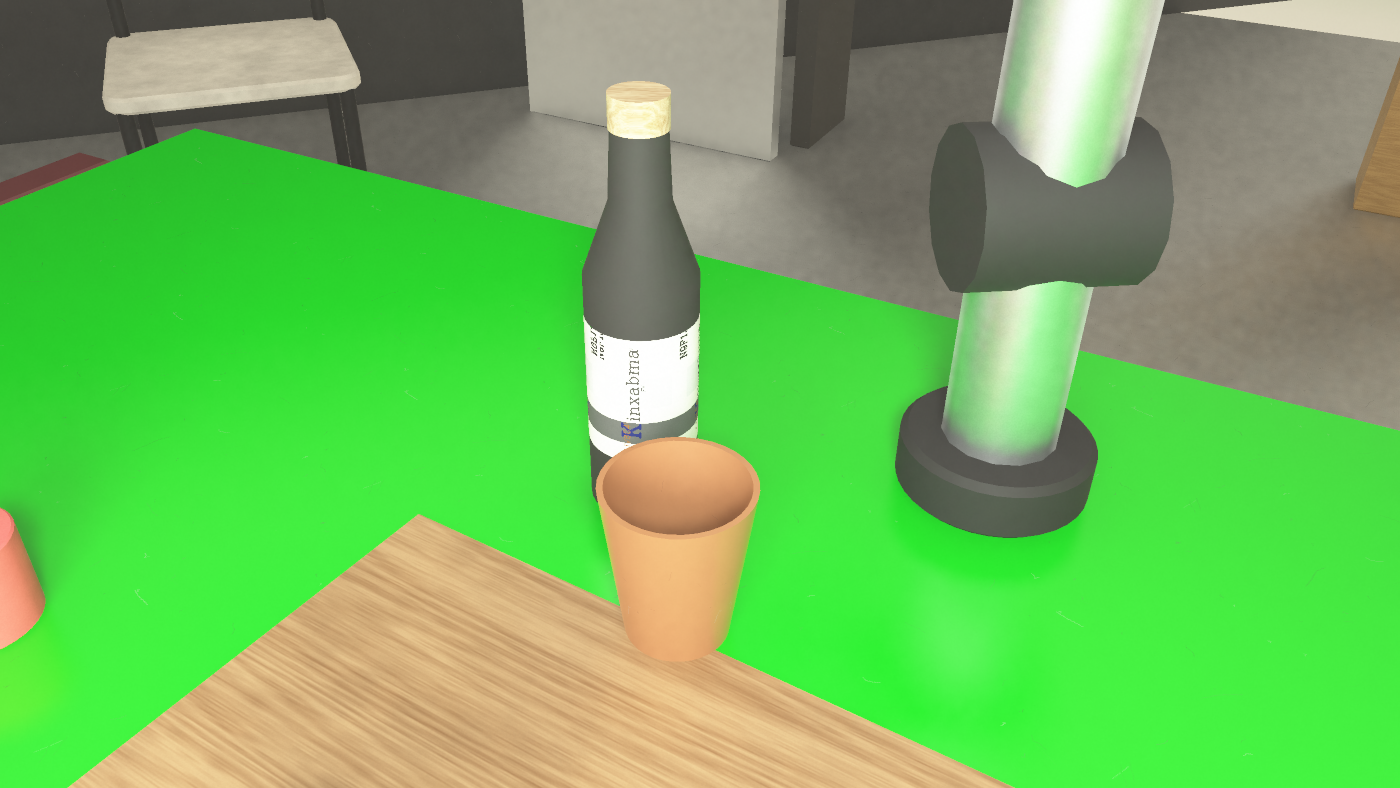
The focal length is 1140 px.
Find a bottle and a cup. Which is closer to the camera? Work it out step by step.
Bottle: at (640, 288), depth: about 55.0 cm
Cup: at (677, 571), depth: about 49.8 cm
Comparison: 49.8 < 55.0
Answer: cup
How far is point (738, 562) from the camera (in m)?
0.516
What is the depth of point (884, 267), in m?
2.490
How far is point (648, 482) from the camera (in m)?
0.549
